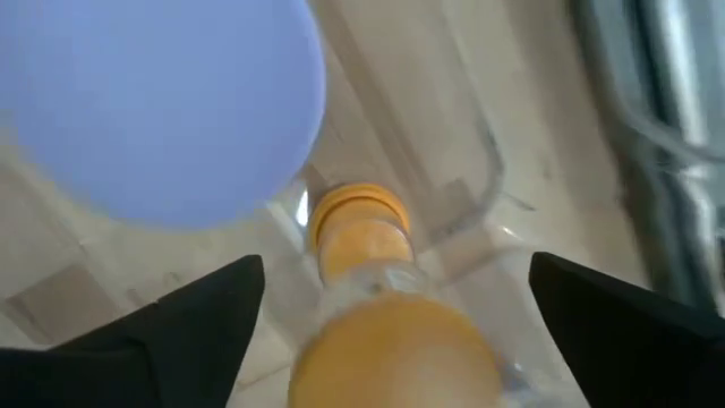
**Fingertips to the orange-capped hourglass at 368,285, what's the distance?**
3.2 cm

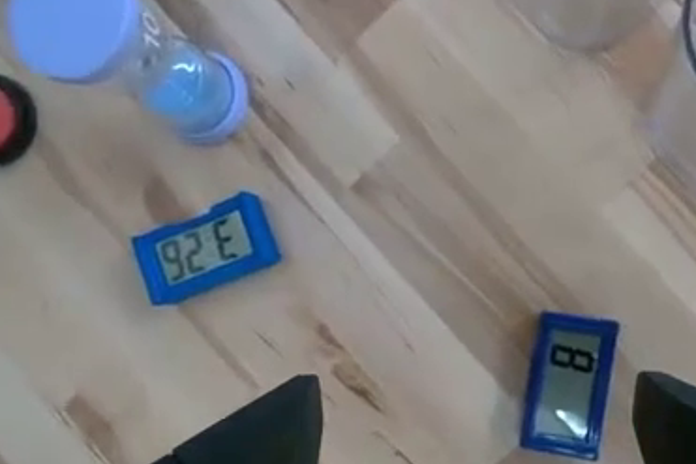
**Fingertips to the small blue rectangular digital clock, what's the distance?**
16.8 cm

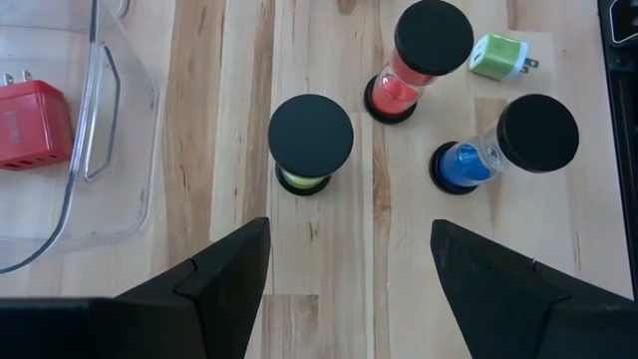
**Fingertips to the green-sand hourglass, what's the distance?**
7.6 cm

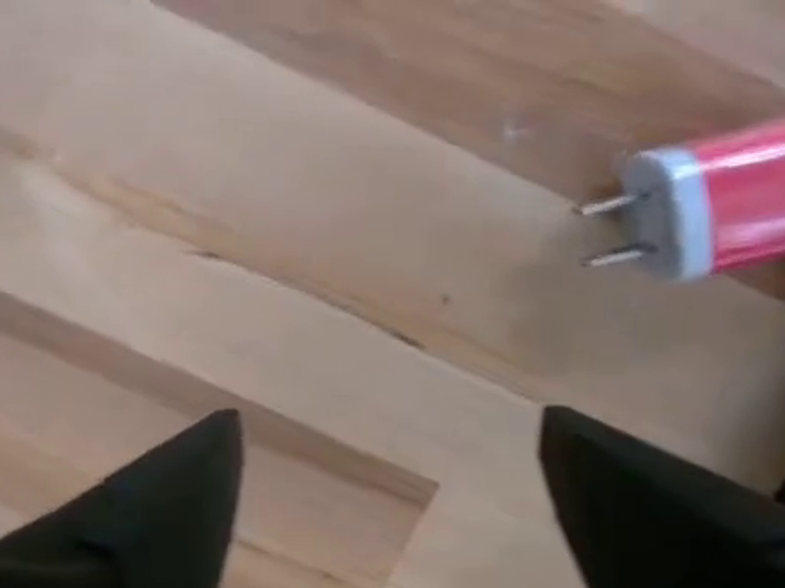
**Fingertips to the red-pink adapter at 738,197, what's the distance?**
8.7 cm

